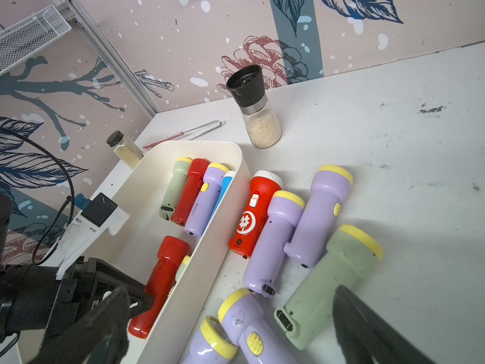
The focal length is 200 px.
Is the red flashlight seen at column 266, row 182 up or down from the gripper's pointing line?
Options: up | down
down
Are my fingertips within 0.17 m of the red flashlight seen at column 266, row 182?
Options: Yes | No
No
